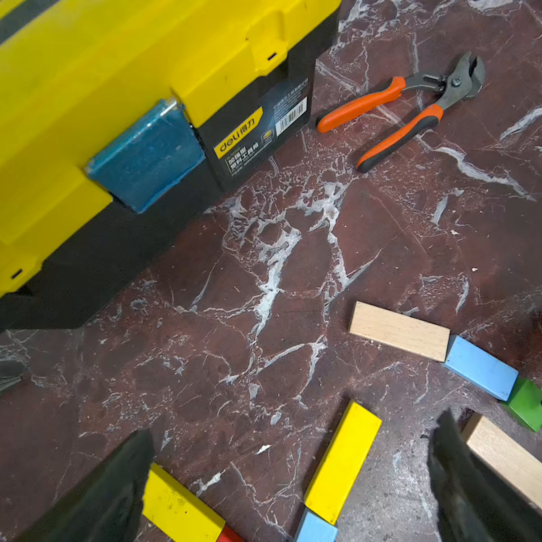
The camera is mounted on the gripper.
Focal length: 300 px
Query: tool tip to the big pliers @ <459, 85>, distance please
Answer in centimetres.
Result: 39.2 cm
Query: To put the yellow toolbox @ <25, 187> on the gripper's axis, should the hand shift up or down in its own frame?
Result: Up
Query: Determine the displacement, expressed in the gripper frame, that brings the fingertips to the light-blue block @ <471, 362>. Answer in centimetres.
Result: Right 16.8 cm, down 10.9 cm, forward 15.0 cm
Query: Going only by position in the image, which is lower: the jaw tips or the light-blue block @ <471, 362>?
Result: The jaw tips
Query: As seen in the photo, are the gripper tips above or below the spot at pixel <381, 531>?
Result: Above
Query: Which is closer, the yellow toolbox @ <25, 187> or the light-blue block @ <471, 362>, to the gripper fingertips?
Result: The yellow toolbox
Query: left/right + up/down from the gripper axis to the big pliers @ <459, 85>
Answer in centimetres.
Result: Right 19.0 cm, up 10.7 cm
